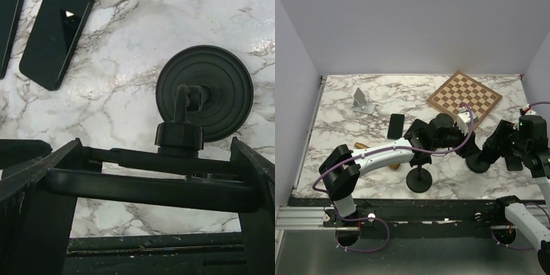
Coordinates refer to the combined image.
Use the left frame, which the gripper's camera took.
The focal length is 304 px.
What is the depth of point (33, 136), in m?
0.438
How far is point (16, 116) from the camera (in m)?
0.444
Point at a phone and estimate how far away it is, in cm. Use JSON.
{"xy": [152, 191], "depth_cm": 9.2}
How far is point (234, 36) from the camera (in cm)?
34.9
